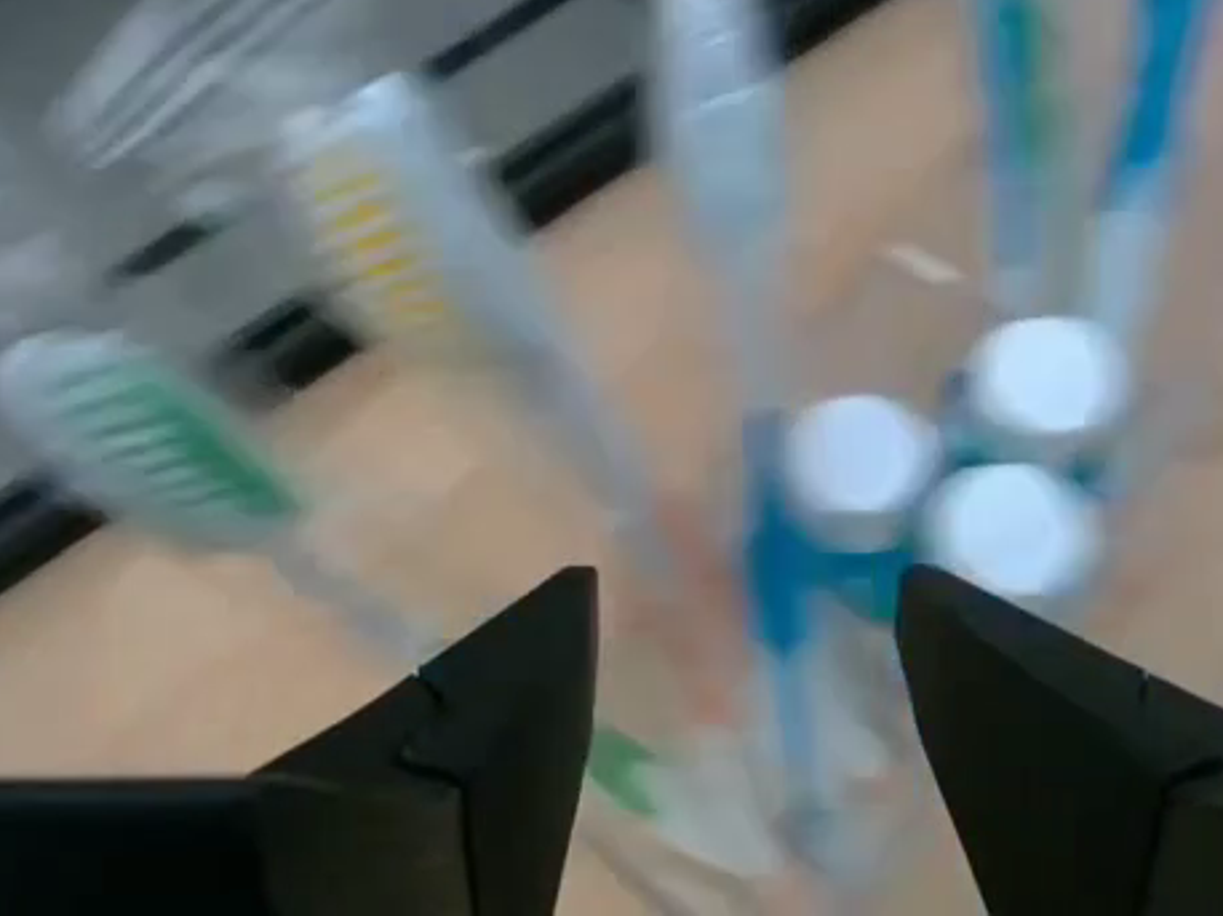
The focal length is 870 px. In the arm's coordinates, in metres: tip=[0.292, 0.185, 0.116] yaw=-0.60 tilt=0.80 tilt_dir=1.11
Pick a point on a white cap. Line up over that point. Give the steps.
White cap: pixel (861, 449)
Where the gripper would land: (775, 724)
Gap right in the picture: about 0.019 m
Gap up in the picture: about 0.030 m
Picture right, in the arm's axes = (cos(yaw), sin(yaw)) = (cos(-0.60), sin(-0.60)) = (0.825, -0.565)
Picture up, in the arm's axes = (-sin(yaw), cos(yaw)) = (0.565, 0.825)
Move = gap right * picture right + gap up * picture up = 0.019 * (0.825, -0.565) + 0.030 * (0.565, 0.825) = (0.033, 0.014) m
Target = tip + move = (0.292, 0.185) + (0.033, 0.014) = (0.325, 0.199) m
Distance to move = sqrt(0.033^2 + 0.014^2) = 0.036 m
Lined up before the move (within 0.02 m)? 0.036 >= 0.02, so no
